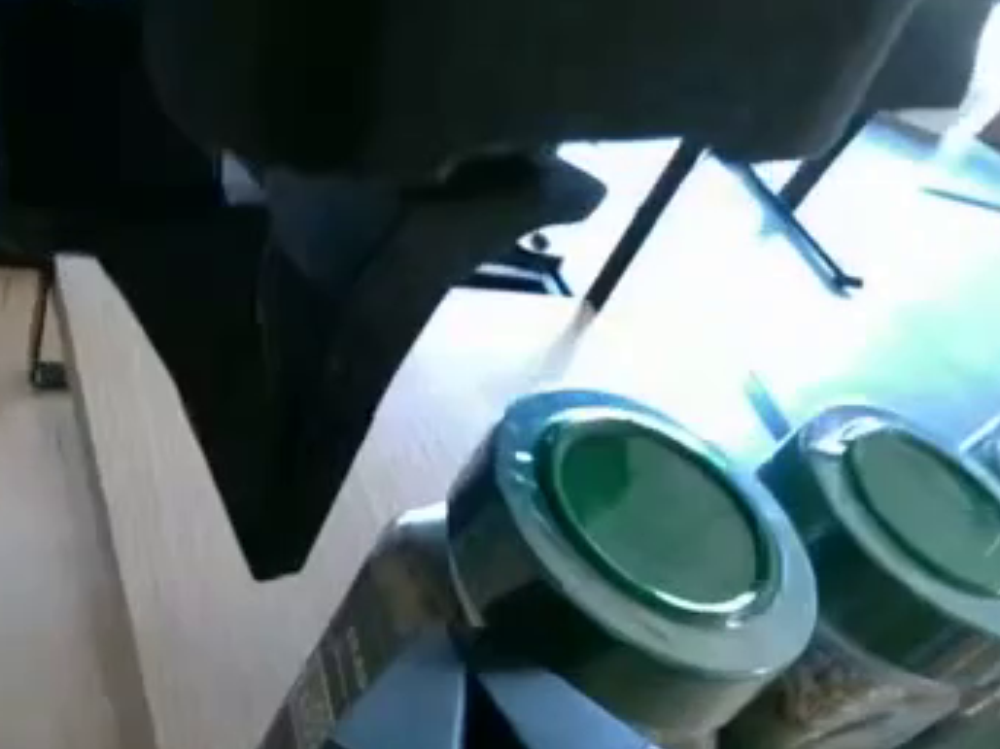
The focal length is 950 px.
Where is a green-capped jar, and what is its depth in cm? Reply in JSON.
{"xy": [628, 558], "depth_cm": 10.6}
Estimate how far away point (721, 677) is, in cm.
10.2
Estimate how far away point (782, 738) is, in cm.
13.7
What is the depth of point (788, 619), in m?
0.110
